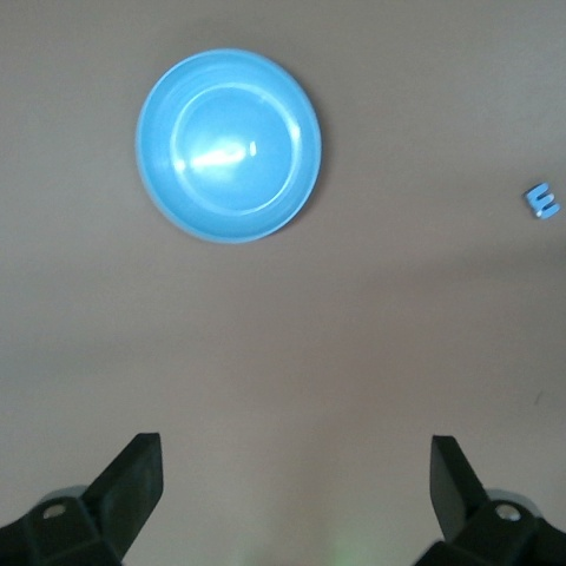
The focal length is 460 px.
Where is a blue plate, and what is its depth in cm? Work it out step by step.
Location: (230, 132)
Edges: (228, 50), (228, 242)
Span in the image = 242 − 50 = 192 px
Physical span ≈ 20.0 cm
Distance = focal length × physical span / span in the image = 460 × 20.0 / 192 = 47.9 cm
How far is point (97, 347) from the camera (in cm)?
58.4
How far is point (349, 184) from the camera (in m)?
0.518
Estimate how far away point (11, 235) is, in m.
0.549
